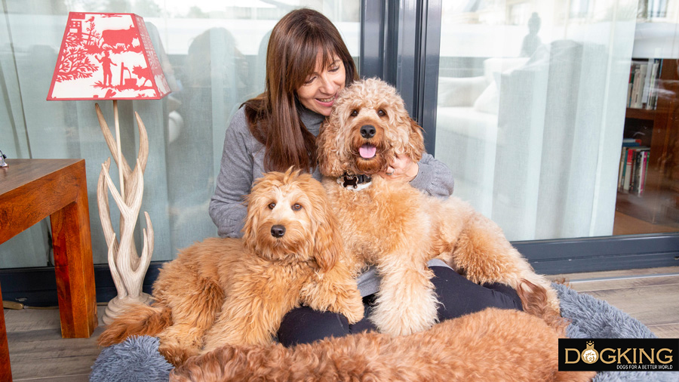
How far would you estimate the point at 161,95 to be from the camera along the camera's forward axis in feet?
6.27

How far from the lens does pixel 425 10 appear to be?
7.66 ft

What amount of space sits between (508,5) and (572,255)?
1.52 meters

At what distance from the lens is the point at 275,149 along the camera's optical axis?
1.71 m

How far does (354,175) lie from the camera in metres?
1.59

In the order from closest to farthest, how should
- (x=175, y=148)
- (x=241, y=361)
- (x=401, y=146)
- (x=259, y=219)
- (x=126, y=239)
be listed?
(x=241, y=361), (x=259, y=219), (x=401, y=146), (x=126, y=239), (x=175, y=148)

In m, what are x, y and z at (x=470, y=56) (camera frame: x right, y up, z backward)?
(0.72, 0.74, -2.57)

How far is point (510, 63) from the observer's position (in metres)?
2.62

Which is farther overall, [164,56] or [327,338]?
[164,56]

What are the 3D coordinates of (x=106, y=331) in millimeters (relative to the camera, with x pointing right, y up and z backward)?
(-797, -482, -1592)

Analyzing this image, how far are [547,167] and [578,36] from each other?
2.47 feet

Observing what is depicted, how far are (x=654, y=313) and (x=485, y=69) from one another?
4.97 ft

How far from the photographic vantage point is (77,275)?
2.05 meters

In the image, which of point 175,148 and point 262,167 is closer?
point 262,167

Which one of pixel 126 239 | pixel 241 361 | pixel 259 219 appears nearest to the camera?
pixel 241 361

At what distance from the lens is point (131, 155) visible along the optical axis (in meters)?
2.43

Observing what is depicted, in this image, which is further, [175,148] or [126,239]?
[175,148]

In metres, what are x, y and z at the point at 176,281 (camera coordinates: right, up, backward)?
(-0.54, -0.30, -1.54)

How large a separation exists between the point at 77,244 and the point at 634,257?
10.1 ft

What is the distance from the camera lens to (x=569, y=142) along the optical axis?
275 cm

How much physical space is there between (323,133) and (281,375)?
831mm

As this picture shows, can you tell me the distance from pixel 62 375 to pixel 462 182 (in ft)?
7.19

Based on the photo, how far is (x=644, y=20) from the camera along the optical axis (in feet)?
8.68
